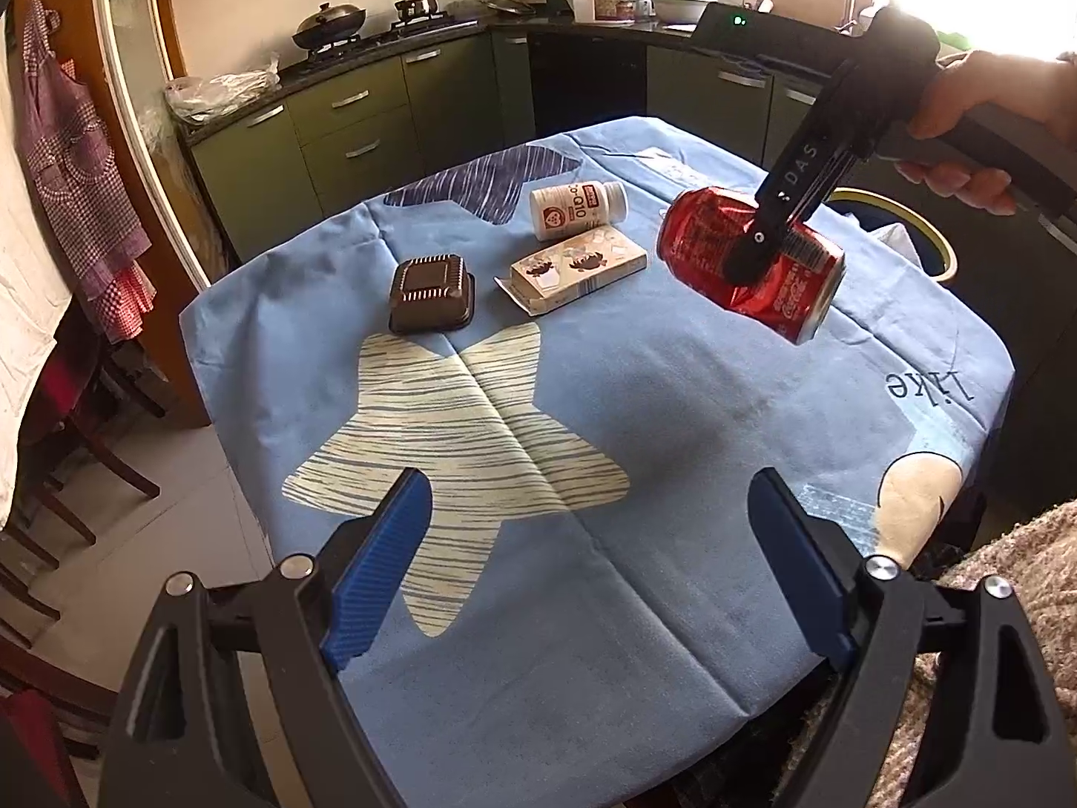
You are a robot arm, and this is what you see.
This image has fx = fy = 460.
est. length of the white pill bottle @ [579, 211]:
8.6 cm
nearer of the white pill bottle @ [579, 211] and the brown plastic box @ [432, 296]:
the brown plastic box
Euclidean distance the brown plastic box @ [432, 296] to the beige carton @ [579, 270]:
11.5 cm
